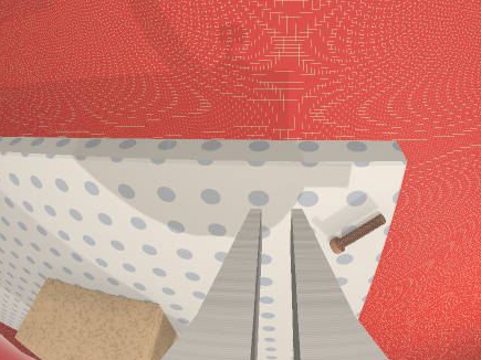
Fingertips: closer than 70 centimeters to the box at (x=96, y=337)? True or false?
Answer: true
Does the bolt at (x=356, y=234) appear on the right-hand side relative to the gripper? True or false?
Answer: true
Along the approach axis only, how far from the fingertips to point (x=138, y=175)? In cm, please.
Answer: roughly 8.5 centimeters
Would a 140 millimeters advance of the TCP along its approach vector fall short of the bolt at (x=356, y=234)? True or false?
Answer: false
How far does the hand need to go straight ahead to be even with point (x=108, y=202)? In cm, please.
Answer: roughly 8.7 centimeters
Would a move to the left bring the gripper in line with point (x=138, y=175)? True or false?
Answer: true
